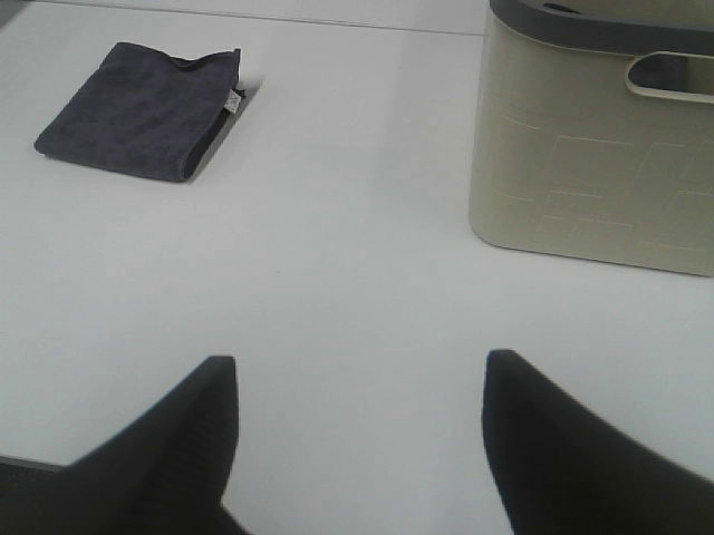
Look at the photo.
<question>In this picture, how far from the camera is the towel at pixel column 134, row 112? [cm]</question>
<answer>56.0 centimeters.</answer>
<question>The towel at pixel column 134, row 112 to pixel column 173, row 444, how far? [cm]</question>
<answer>54.2 centimeters.</answer>
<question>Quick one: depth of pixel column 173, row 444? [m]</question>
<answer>0.082 meters.</answer>
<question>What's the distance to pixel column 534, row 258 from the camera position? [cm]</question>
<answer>46.8 centimeters.</answer>
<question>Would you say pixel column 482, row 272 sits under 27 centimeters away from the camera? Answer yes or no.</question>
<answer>No.</answer>
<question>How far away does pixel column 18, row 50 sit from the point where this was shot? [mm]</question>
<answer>661 millimeters.</answer>
